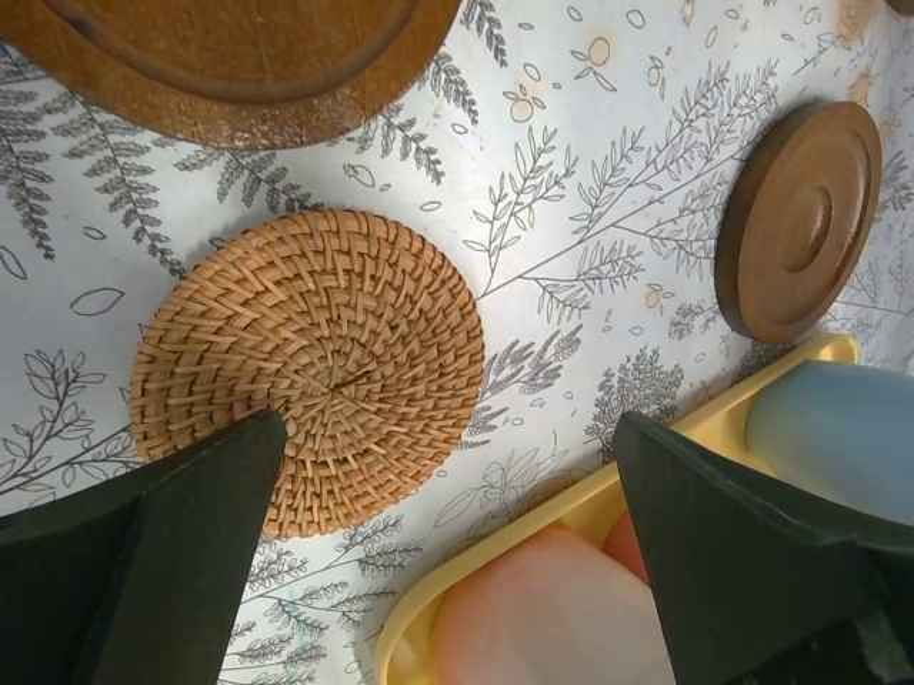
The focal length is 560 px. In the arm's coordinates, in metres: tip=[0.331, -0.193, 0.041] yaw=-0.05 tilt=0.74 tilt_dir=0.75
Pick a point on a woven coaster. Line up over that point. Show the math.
Woven coaster: at (332, 320)
Going straight down, the gripper lands at: (412, 392)
Gap right in the image: about -0.022 m
Gap up in the image: about 0.026 m
Image right, in the arm's axes = (cos(yaw), sin(yaw)) = (cos(-0.05), sin(-0.05)) = (0.999, -0.050)
Image up, in the arm's axes = (-sin(yaw), cos(yaw)) = (0.050, 0.999)
Move = gap right * image right + gap up * image up = -0.022 * (0.999, -0.050) + 0.026 * (0.050, 0.999) = (-0.021, 0.027) m
Target = tip + move = (0.331, -0.193) + (-0.021, 0.027) = (0.310, -0.166) m
Length of the move = sqrt((-0.021)^2 + 0.027^2) = 0.034 m
Already lined up (within 0.02 m)? 0.034 >= 0.02, so no
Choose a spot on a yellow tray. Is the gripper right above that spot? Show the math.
Yellow tray: at (407, 635)
Going straight down, the gripper lands at: (412, 392)
Gap right in the image: about -0.001 m
Gap up in the image: about -0.105 m
Image right, in the arm's axes = (cos(yaw), sin(yaw)) = (cos(-0.05), sin(-0.05)) = (0.999, -0.050)
Image up, in the arm's axes = (-sin(yaw), cos(yaw)) = (0.050, 0.999)
Move = gap right * image right + gap up * image up = -0.001 * (0.999, -0.050) + (-0.105) * (0.050, 0.999) = (-0.006, -0.105) m
Target = tip + move = (0.331, -0.193) + (-0.006, -0.105) = (0.325, -0.298) m
Length of the move = sqrt((-0.006)^2 + (-0.105)^2) = 0.105 m
Lined up (within 0.02 m)? 0.105 >= 0.02, so no
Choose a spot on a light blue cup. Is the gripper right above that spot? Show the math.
Light blue cup: at (830, 427)
Going straight down, the gripper lands at: (412, 392)
Gap right in the image: about 0.203 m
Gap up in the image: about -0.056 m
Image right, in the arm's axes = (cos(yaw), sin(yaw)) = (cos(-0.05), sin(-0.05)) = (0.999, -0.050)
Image up, in the arm's axes = (-sin(yaw), cos(yaw)) = (0.050, 0.999)
Move = gap right * image right + gap up * image up = 0.203 * (0.999, -0.050) + (-0.056) * (0.050, 0.999) = (0.200, -0.066) m
Target = tip + move = (0.331, -0.193) + (0.200, -0.066) = (0.531, -0.259) m
Length of the move = sqrt(0.200^2 + (-0.066)^2) = 0.211 m
Lined up (within 0.02 m)? 0.211 >= 0.02, so no
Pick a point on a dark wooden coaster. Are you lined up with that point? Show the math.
Dark wooden coaster: at (801, 206)
Going straight down, the gripper lands at: (412, 392)
Gap right in the image: about 0.198 m
Gap up in the image: about 0.043 m
Image right, in the arm's axes = (cos(yaw), sin(yaw)) = (cos(-0.05), sin(-0.05)) = (0.999, -0.050)
Image up, in the arm's axes = (-sin(yaw), cos(yaw)) = (0.050, 0.999)
Move = gap right * image right + gap up * image up = 0.198 * (0.999, -0.050) + 0.043 * (0.050, 0.999) = (0.200, 0.033) m
Target = tip + move = (0.331, -0.193) + (0.200, 0.033) = (0.531, -0.160) m
Length of the move = sqrt(0.200^2 + 0.033^2) = 0.203 m
Lined up (within 0.02 m)? 0.203 >= 0.02, so no
